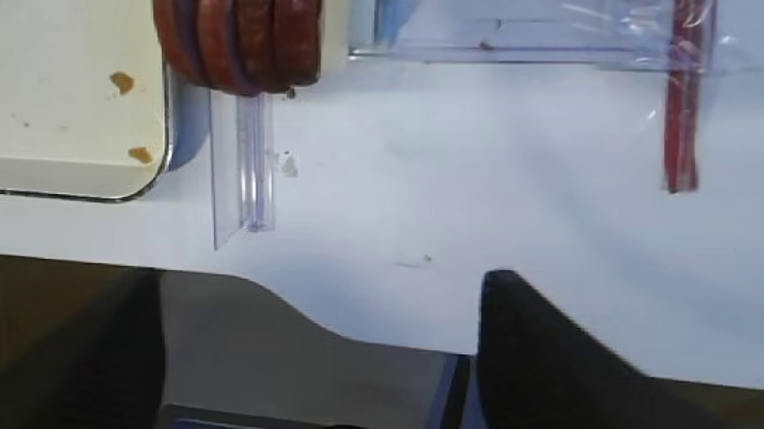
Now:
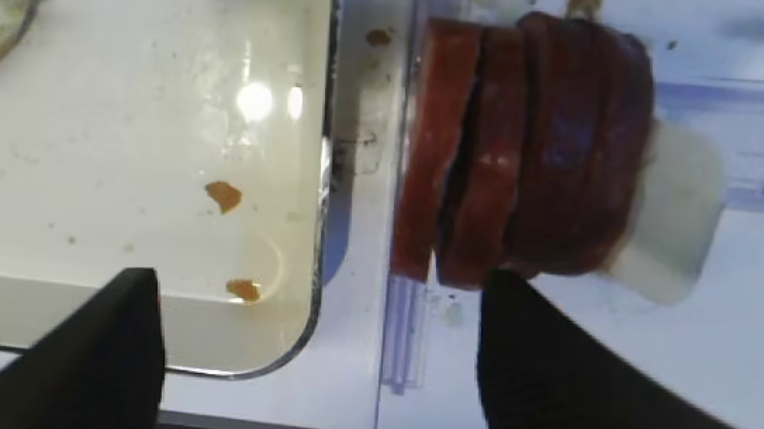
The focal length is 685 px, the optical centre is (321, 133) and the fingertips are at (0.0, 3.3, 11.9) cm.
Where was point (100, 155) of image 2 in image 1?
[43, 60]
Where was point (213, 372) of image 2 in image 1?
[105, 196]
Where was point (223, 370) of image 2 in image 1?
[112, 195]
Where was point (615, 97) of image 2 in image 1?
out of view
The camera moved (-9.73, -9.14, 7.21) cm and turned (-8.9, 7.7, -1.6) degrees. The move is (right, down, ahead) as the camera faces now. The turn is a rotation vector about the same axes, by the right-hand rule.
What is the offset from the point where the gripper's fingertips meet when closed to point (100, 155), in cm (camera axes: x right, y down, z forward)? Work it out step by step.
Match in image 1: (43, 60)
Lens distortion: small
With the camera's turn undone = (43, 60) rotated by (8.9, -7.7, 1.6) degrees = (-78, -70)
Parallax in y = -70 - 155 = -225 px
Pixels from centre = -70 - 133 = -203 px
Depth = (focal length · move down - pixels from centre · move ahead) / parallax = (685 · (-9.14) - (-203) · 7.21) / (-225) = (-6260.9 - (-1463.63)) / (-225) = -4797.27 / (-225) = 21.3 cm
Right of the camera = (x - centre x) · depth / focal length = (100 - 321) · 21.3 / 685 = -6.9 cm
Down from the camera = (y - centre y) · depth / focal length = (155 - 133) · 21.3 / 685 = 0.7 cm
From the fingertips = (right, down, depth) - fingertips = (-6.9, 0.7, 21.3) - (0.0, 3.3, 11.9) = (-6.9, -2.6, 9.4) cm
Would closing now pinch that exact spot? no
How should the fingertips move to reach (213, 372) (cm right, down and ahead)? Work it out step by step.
Match in image 1: (105, 196)
Lens distortion: small
With the camera's turn undone = (105, 196) rotated by (8.9, -7.7, 1.6) degrees = (-1, 82)
Parallax in y = 82 - 372 = -290 px
Pixels from centre = 82 - 133 = -51 px
Depth = (focal length · move down - pixels from centre · move ahead) / parallax = (685 · (-9.14) - (-51) · 7.21) / (-290) = (-6260.9 - (-367.71)) / (-290) = -5893.19 / (-290) = 20.3 cm
Right of the camera = (x - centre x) · depth / focal length = (213 - 321) · 20.3 / 685 = -3.2 cm
Down from the camera = (y - centre y) · depth / focal length = (372 - 133) · 20.3 / 685 = 7.1 cm
From the fingertips = (right, down, depth) - fingertips = (-3.2, 7.1, 20.3) - (0.0, 3.3, 11.9) = (-3.2, 3.8, 8.4) cm
Would closing now pinch that exact spot? no
